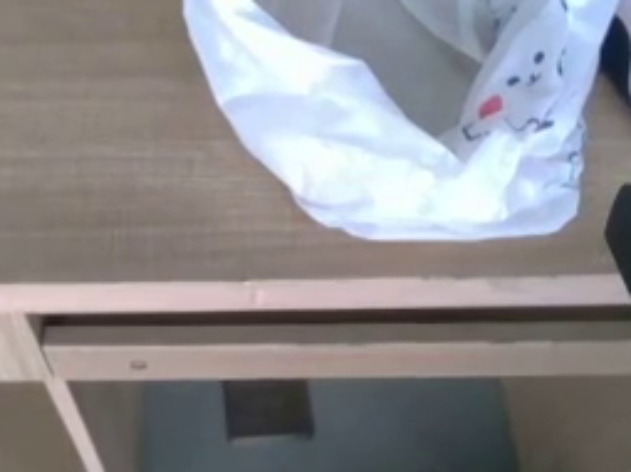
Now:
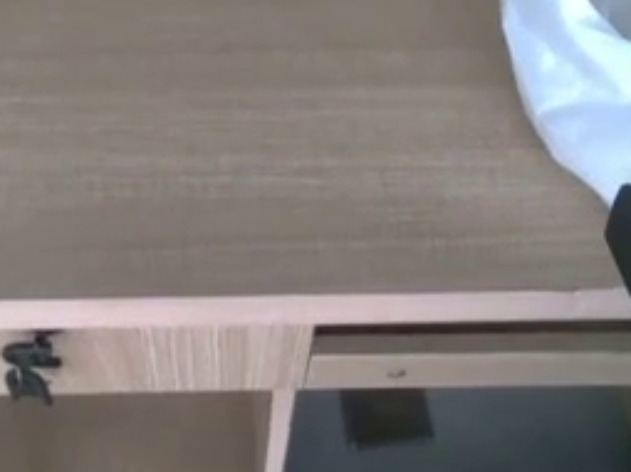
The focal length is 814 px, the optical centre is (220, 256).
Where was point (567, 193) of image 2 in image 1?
[257, 184]
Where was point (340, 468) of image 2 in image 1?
[217, 463]
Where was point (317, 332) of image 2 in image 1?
[49, 323]
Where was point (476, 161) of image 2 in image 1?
[175, 152]
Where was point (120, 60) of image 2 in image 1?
out of view
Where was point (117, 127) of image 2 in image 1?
out of view
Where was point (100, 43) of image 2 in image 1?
out of view
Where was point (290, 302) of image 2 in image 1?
out of view
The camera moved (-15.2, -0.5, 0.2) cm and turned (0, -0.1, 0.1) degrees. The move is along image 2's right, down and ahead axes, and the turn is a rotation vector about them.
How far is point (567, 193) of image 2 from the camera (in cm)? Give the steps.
In image 1: (257, 184)
Lens distortion: small
Corrected for the turn = (257, 184) rotated by (0, 0.1, -0.1) degrees = (258, 184)
Parallax in x = 258 - 567 = -309 px
Pixels from centre = 258 - 220 = 38 px
Depth = (focal length × move right - pixels from centre × move ahead) / parallax = (814 × (-15.2) - 38 × 0.2) / (-309) = (-12372.8 - 7.6) / (-309) = -12380.4 / (-309) = 40.1 cm
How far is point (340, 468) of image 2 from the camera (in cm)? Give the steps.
In image 1: (217, 463)
Lens distortion: small
Corrected for the turn = (217, 463) rotated by (0, 0.1, -0.1) degrees = (219, 463)
Parallax in x = 219 - 340 = -121 px
Pixels from centre = 219 - 220 = -1 px
Depth = (focal length × move right - pixels from centre × move ahead) / parallax = (814 × (-15.2) - (-1) × 0.2) / (-121) = (-12372.8 - (-0.2)) / (-121) = -12372.6 / (-121) = 102.3 cm
